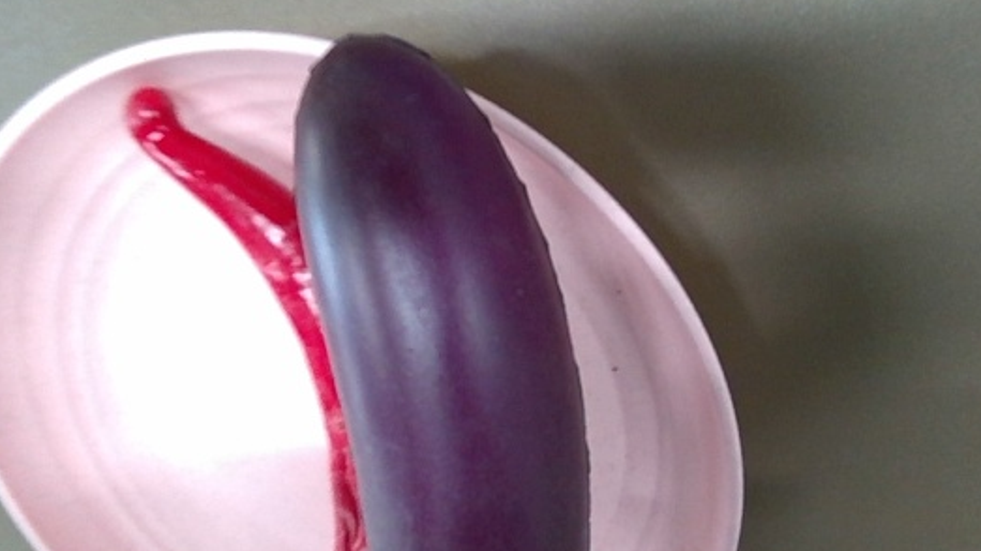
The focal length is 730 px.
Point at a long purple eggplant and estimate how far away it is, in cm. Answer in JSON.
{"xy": [443, 315], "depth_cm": 9.6}
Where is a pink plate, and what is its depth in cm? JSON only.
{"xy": [135, 396], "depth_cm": 19.8}
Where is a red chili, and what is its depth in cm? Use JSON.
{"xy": [256, 208], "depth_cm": 16.7}
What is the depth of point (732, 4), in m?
0.14
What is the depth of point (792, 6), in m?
0.14
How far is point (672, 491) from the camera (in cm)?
17.4
